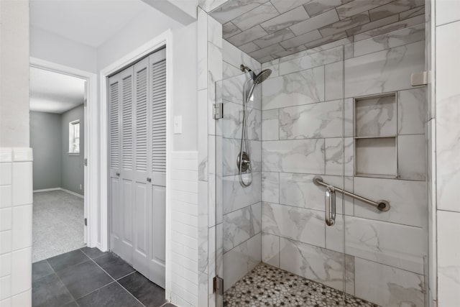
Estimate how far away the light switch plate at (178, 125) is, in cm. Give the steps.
Edges: (177, 115), (177, 133)
Actual size ≈ 14.4 cm
Size in pixels = 133 - 115 = 18 px
Focal length ≈ 210 px
Depth = focal length · actual size / size in pixels = 210 · 14.4 / 18 = 168.0 cm
